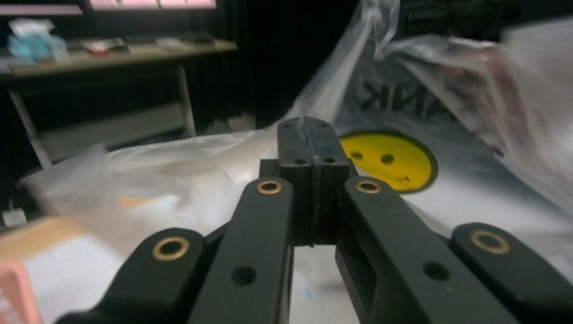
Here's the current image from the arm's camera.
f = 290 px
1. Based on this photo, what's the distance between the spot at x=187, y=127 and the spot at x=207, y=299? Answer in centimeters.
194.7 cm
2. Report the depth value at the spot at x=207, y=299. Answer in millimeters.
47 mm
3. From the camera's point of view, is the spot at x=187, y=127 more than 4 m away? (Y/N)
N
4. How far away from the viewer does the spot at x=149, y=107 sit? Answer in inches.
67.6 in
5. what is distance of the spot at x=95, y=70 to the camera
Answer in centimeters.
101.2 cm
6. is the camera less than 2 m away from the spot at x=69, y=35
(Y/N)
Y
